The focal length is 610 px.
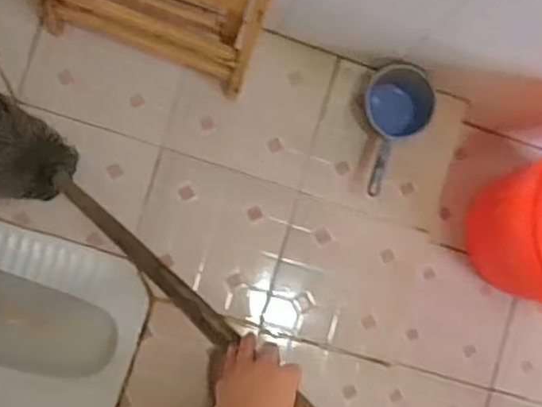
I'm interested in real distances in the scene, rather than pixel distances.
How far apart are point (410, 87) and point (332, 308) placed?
48.6cm

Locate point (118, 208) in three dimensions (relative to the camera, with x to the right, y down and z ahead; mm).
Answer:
(-314, 12, 1247)

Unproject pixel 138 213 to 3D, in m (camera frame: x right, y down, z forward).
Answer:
(-0.274, 0.022, 1.259)

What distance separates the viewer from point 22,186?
1.15m

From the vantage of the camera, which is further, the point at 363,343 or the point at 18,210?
the point at 363,343

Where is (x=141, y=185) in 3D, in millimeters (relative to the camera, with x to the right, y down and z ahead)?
(-269, -35, 1259)

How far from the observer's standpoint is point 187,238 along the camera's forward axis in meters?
1.27

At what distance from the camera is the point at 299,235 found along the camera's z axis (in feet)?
4.29

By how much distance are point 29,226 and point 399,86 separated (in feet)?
2.61

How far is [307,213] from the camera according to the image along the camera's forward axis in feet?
4.28

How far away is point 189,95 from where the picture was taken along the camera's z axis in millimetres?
1251

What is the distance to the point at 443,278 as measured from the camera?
1.42 m

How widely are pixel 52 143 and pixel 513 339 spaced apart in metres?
1.12

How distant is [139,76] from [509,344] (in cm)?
104.0

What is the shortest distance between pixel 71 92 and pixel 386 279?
778 mm

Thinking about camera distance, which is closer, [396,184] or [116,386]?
[116,386]

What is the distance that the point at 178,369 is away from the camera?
1225mm

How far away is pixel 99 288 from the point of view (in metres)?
1.22

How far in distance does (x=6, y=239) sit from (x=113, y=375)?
1.131 feet

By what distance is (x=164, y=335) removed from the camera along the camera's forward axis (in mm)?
1233

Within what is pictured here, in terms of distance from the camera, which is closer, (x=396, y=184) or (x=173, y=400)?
(x=173, y=400)
